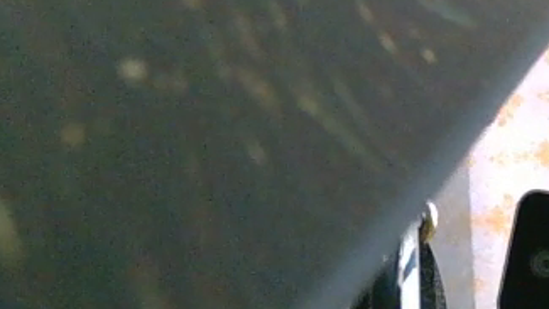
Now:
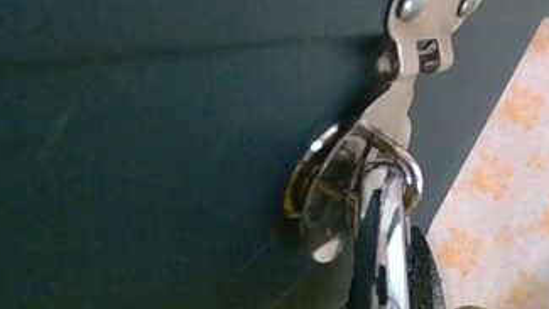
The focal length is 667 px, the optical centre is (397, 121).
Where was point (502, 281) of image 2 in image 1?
hidden
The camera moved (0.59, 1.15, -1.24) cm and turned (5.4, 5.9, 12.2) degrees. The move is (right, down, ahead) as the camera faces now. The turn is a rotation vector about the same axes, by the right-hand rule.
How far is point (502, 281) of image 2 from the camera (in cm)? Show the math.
Same point in image 1: hidden, so can't triangulate
Depth by eye ≈ 74.9 cm
